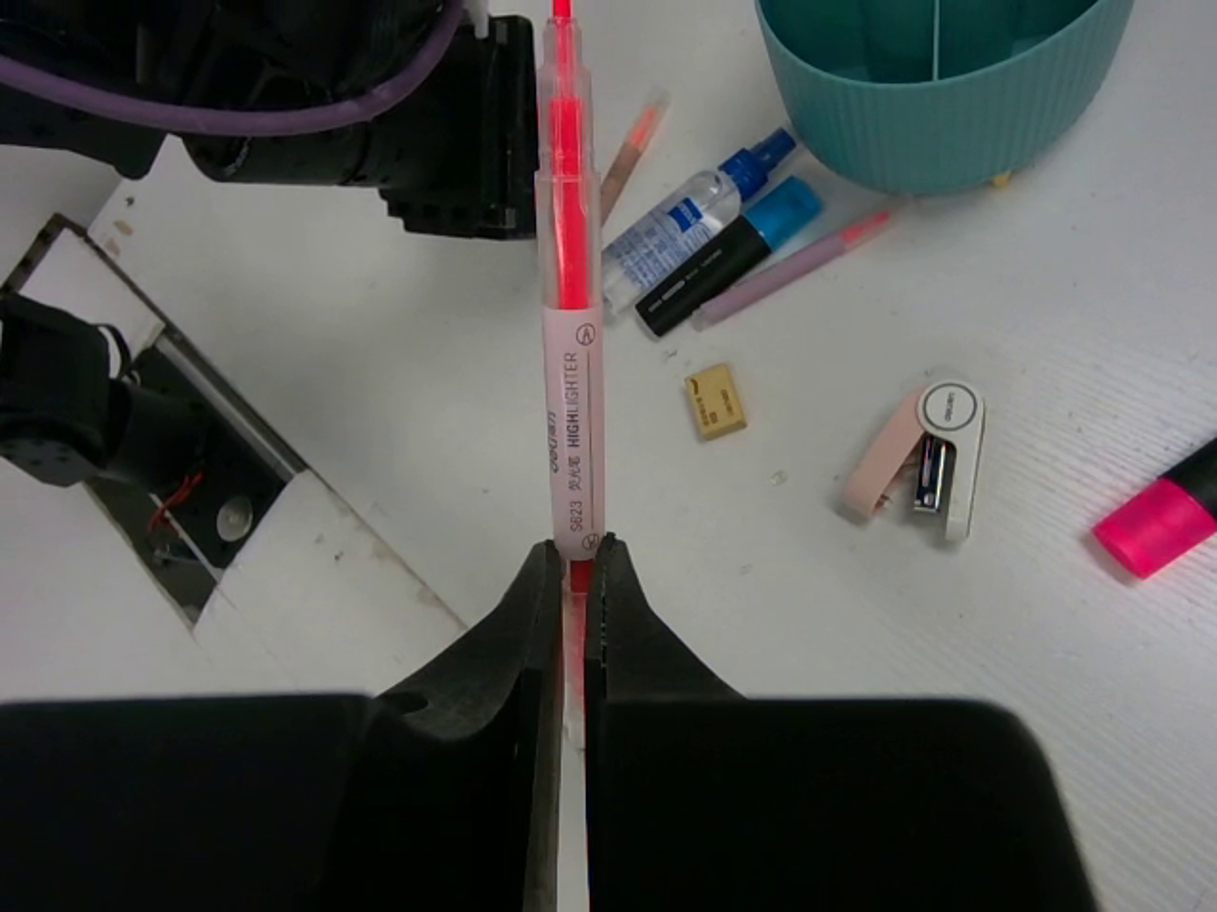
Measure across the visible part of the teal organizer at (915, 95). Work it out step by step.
Actual size ≈ 12.7 cm
Edges: (782, 96), (1094, 96)
Apparent size = 1094 - 782 = 312 px
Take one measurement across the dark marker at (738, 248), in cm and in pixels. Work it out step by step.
Actual size ≈ 10.5 cm
Edges: (644, 322), (810, 192)
Apparent size = √((810 - 644)² + (322 - 192)²) = 211 px
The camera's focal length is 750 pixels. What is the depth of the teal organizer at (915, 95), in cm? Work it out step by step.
Distance = focal length · actual size / apparent size = 750 · 12.7 / 312 = 30.5 cm
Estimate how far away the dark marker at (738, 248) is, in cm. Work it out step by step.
Distance = focal length · actual size / apparent size = 750 · 10.5 / 211 = 37.3 cm
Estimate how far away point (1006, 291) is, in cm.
33.9
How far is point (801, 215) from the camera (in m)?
0.376
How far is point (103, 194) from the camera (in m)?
0.669
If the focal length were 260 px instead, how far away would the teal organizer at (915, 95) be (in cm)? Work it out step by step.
Distance = focal length · actual size / apparent size = 260 · 12.7 / 312 = 10.6 cm
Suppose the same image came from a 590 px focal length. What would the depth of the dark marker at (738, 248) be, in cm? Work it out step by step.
Distance = focal length · actual size / apparent size = 590 · 10.5 / 211 = 29.4 cm
